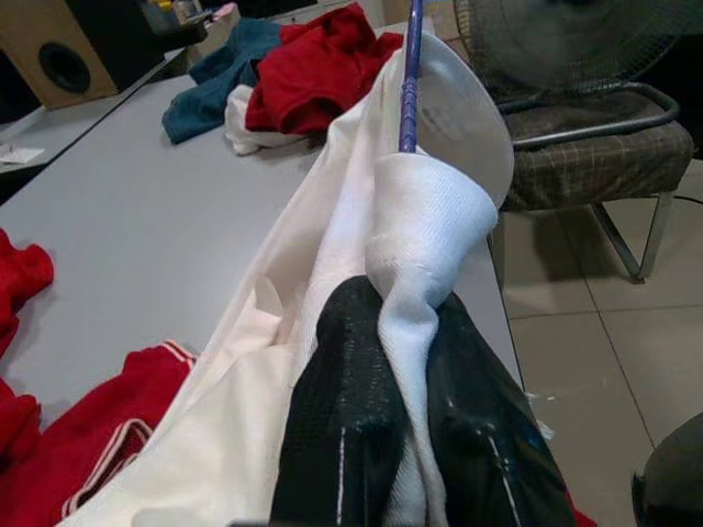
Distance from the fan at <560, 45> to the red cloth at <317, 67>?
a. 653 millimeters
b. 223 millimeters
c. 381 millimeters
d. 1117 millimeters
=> a.
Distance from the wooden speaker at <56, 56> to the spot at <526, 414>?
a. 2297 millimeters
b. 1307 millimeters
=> b.
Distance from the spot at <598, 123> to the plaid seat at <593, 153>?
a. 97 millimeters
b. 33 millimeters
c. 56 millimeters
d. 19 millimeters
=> a.
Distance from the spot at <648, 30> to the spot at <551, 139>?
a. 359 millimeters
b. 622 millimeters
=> a.
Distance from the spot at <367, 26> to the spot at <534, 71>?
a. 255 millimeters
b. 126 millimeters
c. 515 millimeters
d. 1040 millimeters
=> c.
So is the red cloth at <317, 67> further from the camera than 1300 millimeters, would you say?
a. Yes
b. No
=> b.
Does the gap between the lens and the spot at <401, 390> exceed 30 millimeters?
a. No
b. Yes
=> b.
